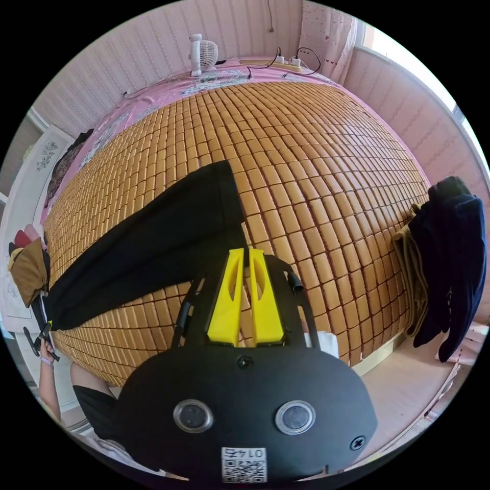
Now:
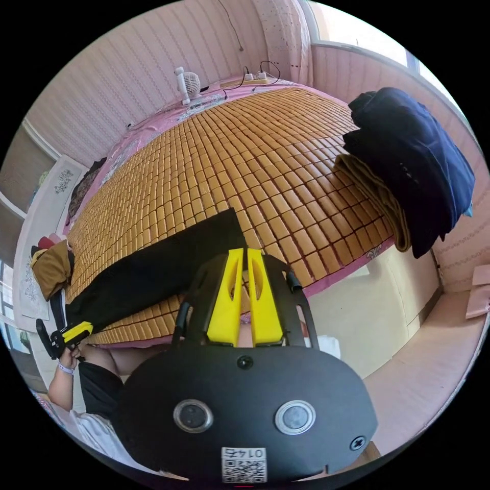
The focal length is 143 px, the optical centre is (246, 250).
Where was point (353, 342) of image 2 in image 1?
hidden
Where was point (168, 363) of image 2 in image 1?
on the gripper
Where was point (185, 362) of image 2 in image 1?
on the gripper
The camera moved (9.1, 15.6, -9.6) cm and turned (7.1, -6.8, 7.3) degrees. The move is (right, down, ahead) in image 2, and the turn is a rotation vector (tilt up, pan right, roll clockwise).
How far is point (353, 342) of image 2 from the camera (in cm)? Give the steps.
In image 1: hidden, so can't triangulate
Depth by eye ≈ 56.6 cm
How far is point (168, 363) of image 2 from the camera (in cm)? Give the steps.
In image 1: it moves with the camera, so can't triangulate
Depth by eye ≈ 4.1 cm
